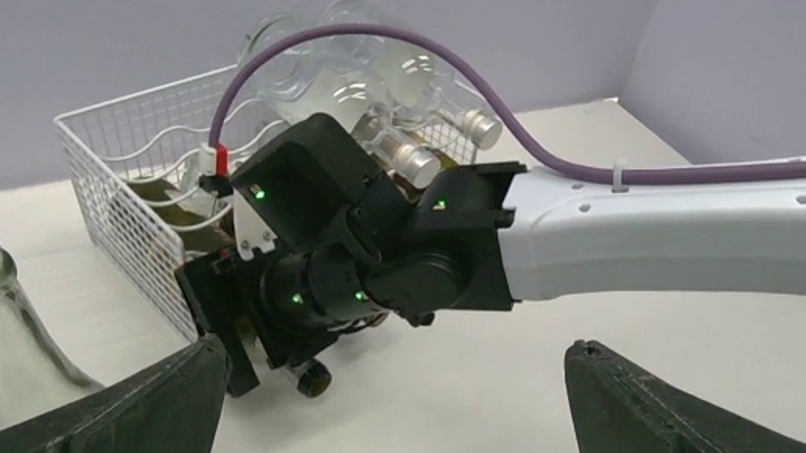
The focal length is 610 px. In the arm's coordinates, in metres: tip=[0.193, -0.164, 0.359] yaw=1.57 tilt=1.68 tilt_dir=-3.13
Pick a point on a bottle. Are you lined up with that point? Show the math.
Bottle: at (21, 377)
Spot straight below the gripper: below the image
Gap right in the image ~ -0.150 m
Gap up in the image ~ 0.060 m
Image right, in the arm's axes = (cos(yaw), sin(yaw)) = (cos(1.57), sin(1.57)) = (0.001, 1.000)
Image up, in the arm's axes = (-sin(yaw), cos(yaw)) = (-1.000, 0.001)
Move = gap right * image right + gap up * image up = -0.150 * (0.001, 1.000) + 0.060 * (-1.000, 0.001) = (-0.060, -0.150) m
Goal = tip + move = (0.193, -0.164) + (-0.060, -0.150) = (0.133, -0.314) m
Length of the move = sqrt((-0.060)**2 + (-0.150)**2) = 0.162 m
Lined up (within 0.02 m)? 0.162 >= 0.02, so no
